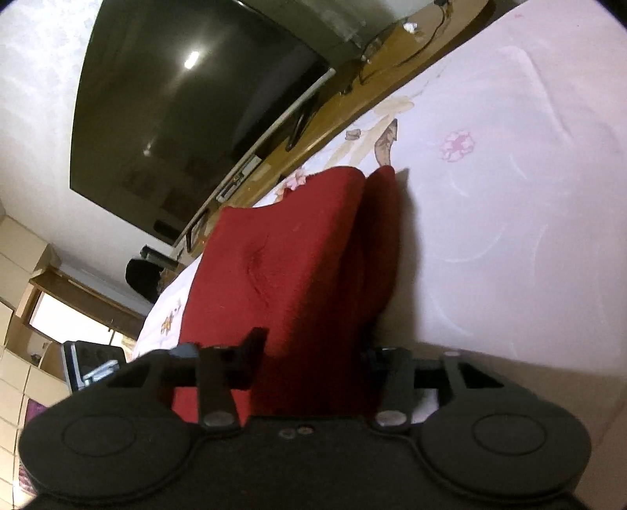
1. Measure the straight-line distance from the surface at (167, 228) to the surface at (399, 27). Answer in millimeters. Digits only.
1213
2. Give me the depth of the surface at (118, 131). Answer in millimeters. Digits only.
771
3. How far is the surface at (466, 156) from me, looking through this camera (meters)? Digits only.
0.139
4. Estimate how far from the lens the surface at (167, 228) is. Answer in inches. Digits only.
48.5
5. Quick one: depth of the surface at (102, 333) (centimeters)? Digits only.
254.7
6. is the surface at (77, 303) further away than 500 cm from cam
no
